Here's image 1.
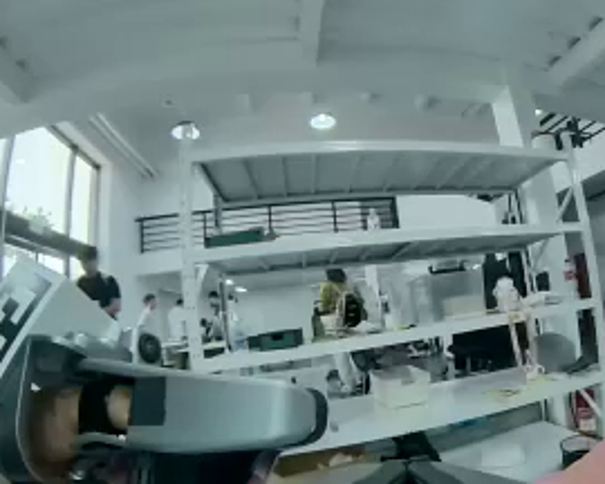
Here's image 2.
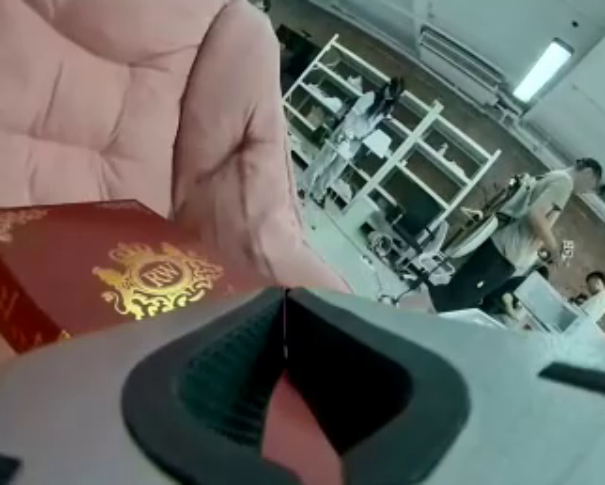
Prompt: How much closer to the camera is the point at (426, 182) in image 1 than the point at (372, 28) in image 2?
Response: 1.70 m

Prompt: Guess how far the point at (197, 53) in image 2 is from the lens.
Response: approximately 0.41 m

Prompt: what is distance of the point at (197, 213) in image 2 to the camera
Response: approximately 0.44 m

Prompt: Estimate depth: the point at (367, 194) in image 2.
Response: approximately 3.81 m

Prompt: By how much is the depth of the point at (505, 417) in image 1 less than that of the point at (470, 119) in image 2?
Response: 1.67 m

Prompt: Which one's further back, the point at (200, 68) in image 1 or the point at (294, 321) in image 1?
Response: the point at (200, 68) in image 1

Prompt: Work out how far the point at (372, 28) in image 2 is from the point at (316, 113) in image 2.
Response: approximately 1.78 m

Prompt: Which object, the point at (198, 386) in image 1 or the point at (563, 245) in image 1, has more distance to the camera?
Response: the point at (563, 245) in image 1

